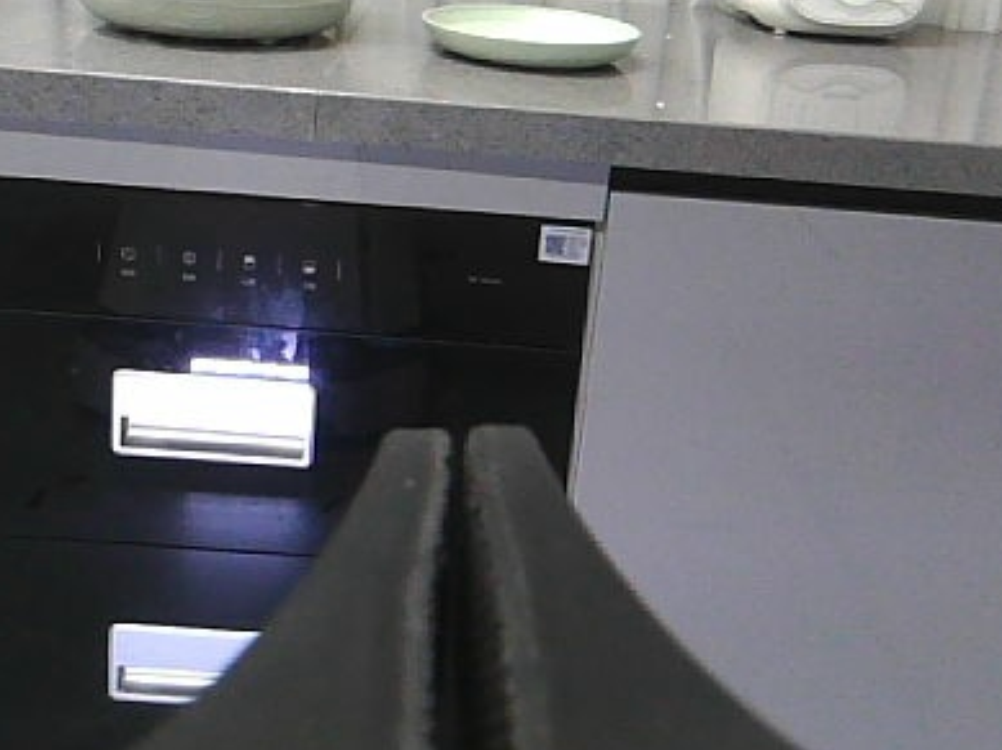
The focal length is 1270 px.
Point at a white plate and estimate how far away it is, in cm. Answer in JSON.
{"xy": [570, 50], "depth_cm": 106.7}
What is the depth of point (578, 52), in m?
1.07
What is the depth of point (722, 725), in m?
0.07
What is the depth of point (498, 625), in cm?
8.5
